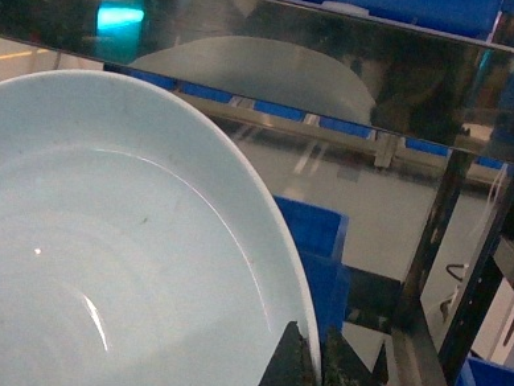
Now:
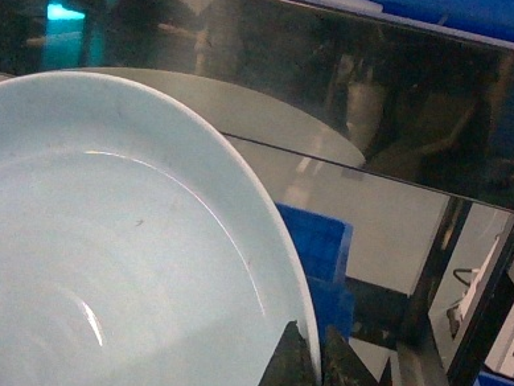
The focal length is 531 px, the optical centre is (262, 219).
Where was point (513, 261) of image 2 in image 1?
[498, 246]
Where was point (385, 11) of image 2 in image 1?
[370, 14]
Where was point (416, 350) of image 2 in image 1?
[409, 333]
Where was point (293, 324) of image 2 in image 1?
on the gripper
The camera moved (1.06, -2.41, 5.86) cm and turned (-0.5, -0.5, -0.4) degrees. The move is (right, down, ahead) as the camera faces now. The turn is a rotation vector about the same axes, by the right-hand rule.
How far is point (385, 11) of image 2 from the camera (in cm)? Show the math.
Same point in image 1: (370, 14)
Lens distortion: small
Without the rotation = (370, 14) rotated by (0.5, 0.5, 0.4) degrees = (377, 9)
Shift in x = 377 − 385 = -8 px, too small to triangulate
Estimated depth ≈ 18.0 cm
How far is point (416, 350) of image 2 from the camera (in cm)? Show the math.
Same point in image 1: (409, 333)
Lens distortion: small
Without the rotation = (409, 333) rotated by (0.5, 0.5, 0.4) degrees = (413, 329)
Shift in y = 329 − 350 = -21 px
Pixels from centre = 329 − 219 = 110 px
Depth = (focal length × move down − pixels from centre × move ahead) / shift = (531 × (-2.41) − 110 × 5.86) / (-21) = (-1279.71 − 644.6) / (-21) = -1924.31 / (-21) = 91.6 cm
